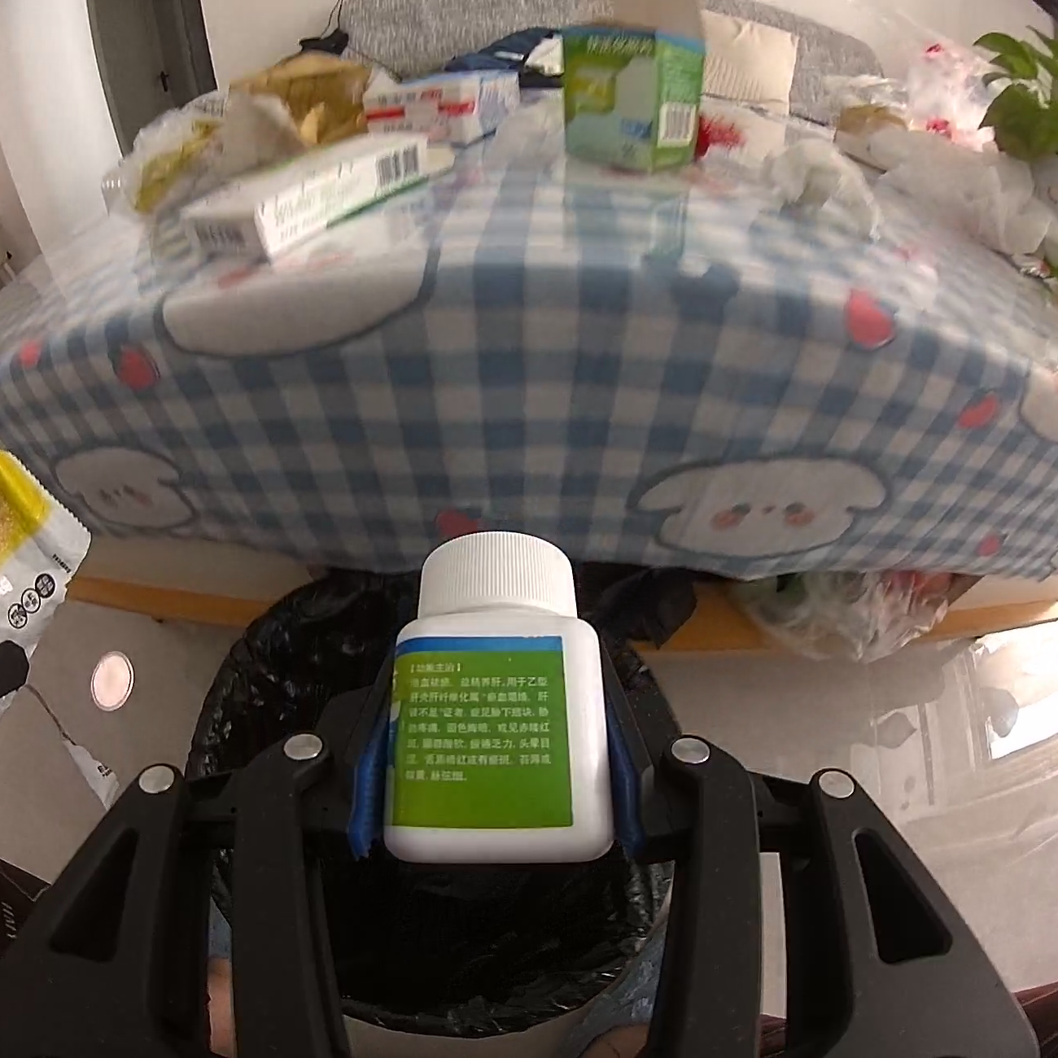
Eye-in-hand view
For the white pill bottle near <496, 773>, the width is 38 millimetres.
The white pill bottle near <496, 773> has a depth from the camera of 75 millimetres.
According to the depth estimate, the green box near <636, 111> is 158 millimetres from the camera.
